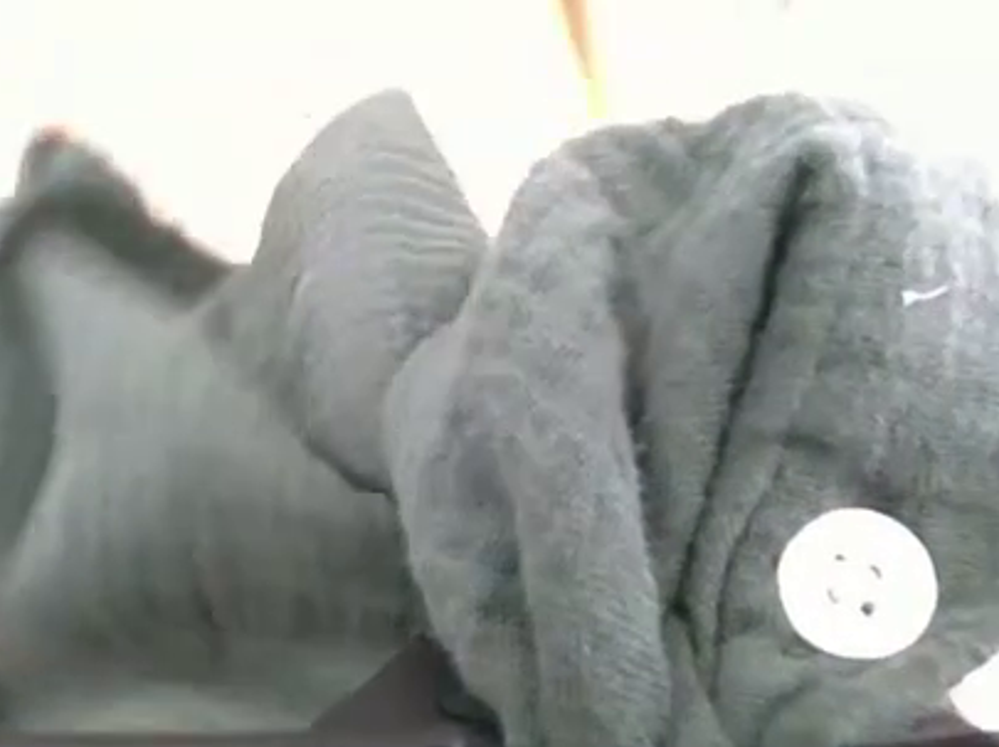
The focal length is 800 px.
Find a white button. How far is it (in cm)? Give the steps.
Position in the image: (854, 585)
Edges: (778, 584), (936, 584)
Apparent size = 936 - 778 = 158 px
Real size: about 1.4 cm
Depth = focal length * real size / apparent size = 800 * 1.4 / 158 = 7.1 cm
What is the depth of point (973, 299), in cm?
7.3
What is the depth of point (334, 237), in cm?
10.6
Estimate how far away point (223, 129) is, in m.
0.256
